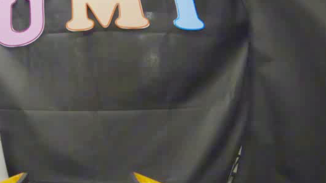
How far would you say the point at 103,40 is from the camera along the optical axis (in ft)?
2.502

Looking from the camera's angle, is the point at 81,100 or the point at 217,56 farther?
the point at 217,56

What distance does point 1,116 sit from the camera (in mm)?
647

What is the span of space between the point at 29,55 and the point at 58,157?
53.1cm

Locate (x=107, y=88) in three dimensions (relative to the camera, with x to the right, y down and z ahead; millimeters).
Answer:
(-221, -13, 788)

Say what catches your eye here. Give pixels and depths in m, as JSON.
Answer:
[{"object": "black cloth wall", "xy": [115, 97], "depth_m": 0.803}]

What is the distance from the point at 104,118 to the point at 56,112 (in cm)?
20.0

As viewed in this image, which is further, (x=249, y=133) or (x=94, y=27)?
(x=249, y=133)

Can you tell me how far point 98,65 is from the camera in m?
0.767

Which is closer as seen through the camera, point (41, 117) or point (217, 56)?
point (41, 117)

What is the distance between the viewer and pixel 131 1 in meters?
0.777

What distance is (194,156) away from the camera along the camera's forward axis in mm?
903

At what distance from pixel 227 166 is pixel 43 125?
93.4 centimetres

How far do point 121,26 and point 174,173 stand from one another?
0.779m

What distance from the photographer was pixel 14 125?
0.668 meters

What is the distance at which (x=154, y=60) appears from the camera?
32.76 inches

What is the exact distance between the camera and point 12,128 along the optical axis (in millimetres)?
663

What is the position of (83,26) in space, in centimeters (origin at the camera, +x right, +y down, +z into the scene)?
(-29.6, -30.4, 72.2)
